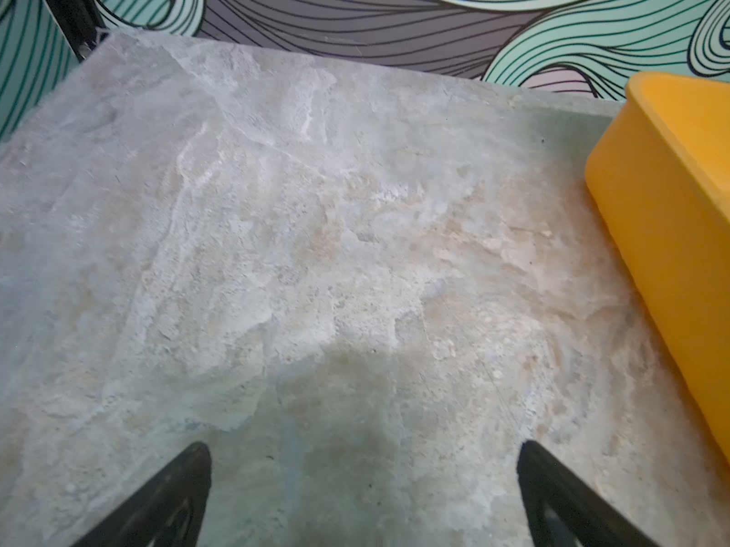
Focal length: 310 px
What is the remaining forward travel for the fingers to reach the yellow tray at (695,238)?
about 9.2 cm
Move the end effector until it points at the yellow tray at (695,238) — how far in each direction, sideways and vertical?
right 17.7 cm, up 3.3 cm
